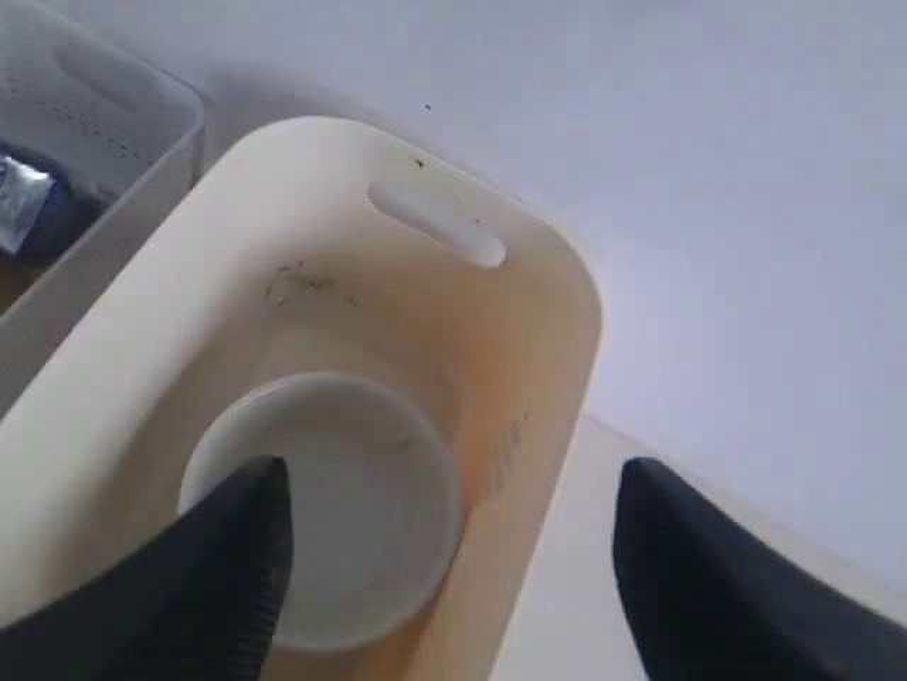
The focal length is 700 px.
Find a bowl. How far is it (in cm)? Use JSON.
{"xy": [340, 481], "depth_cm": 37.1}
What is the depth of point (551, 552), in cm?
39.8
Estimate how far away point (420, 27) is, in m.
0.278
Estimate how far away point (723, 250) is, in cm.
29.8
